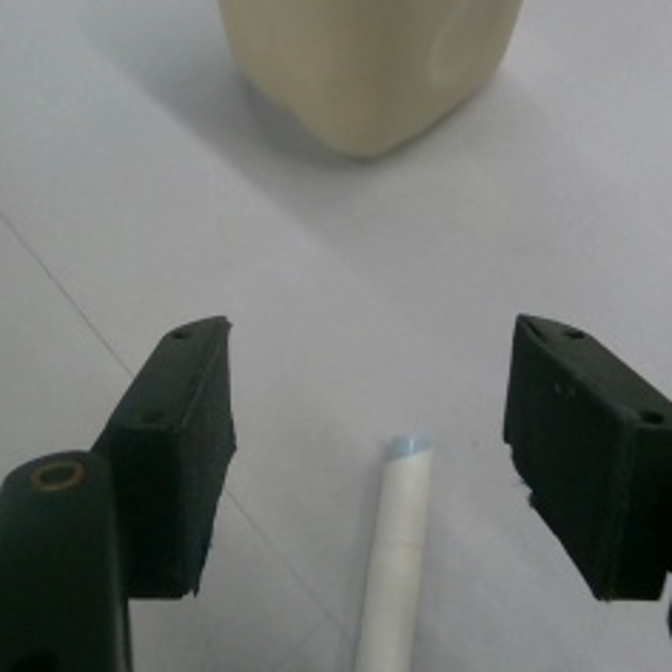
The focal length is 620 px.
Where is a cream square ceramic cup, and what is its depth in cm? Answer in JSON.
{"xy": [368, 58], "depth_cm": 16.5}
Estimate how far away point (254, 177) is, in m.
0.213
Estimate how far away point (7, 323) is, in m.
0.196
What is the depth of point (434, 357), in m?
0.184
